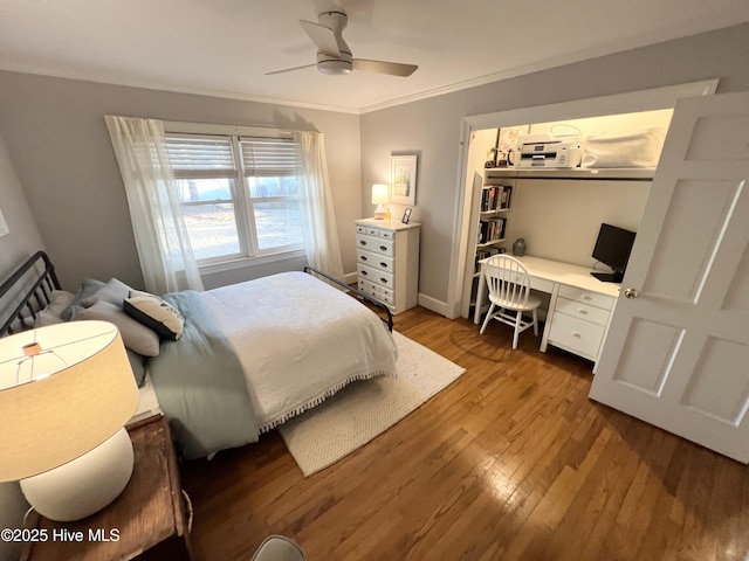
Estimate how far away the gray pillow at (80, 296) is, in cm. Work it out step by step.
Endpoints: (96, 279), (61, 318)
Real size ≈ 30.6 cm
Size in the image = √((96 − 61)² + (318 − 279)²) = 52 px
Focal length ≈ 300 px
Depth = focal length × real size ÷ size in the image = 300 × 30.6 ÷ 52 = 176.5 cm
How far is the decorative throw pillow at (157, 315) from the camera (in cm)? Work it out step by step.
Endpoints: (128, 296), (183, 333)
Real size ≈ 37.8 cm
Size in the image = √((183 − 128)² + (333 − 296)²) = 66 px
Depth = focal length × real size ÷ size in the image = 300 × 37.8 ÷ 66 = 171.8 cm
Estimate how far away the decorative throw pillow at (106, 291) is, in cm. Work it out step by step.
Endpoints: (86, 307), (121, 282)
Real size ≈ 26.1 cm
Size in the image = √((121 − 86)² + (307 − 282)²) = 43 px
Depth = focal length × real size ÷ size in the image = 300 × 26.1 ÷ 43 = 182.1 cm
